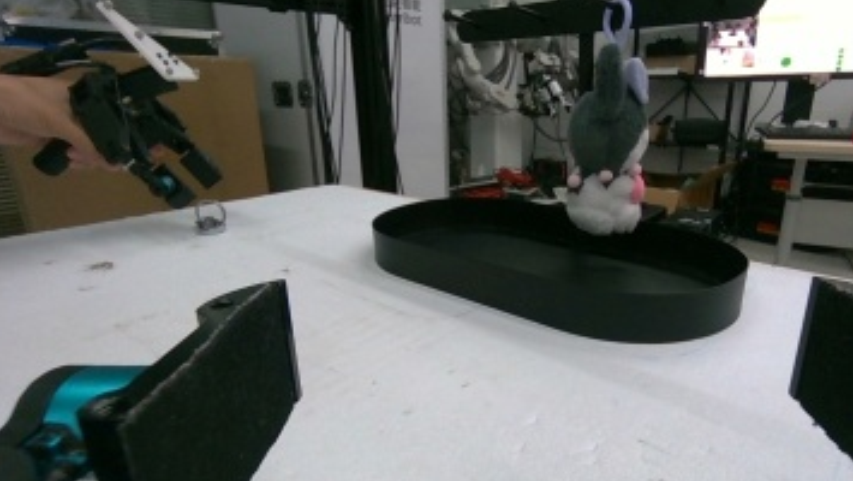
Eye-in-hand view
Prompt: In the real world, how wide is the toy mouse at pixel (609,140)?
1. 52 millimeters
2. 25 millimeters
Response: 1

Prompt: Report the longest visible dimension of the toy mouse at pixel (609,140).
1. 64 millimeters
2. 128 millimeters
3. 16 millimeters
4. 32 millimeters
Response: 2

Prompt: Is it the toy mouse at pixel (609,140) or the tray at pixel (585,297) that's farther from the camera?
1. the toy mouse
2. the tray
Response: 1

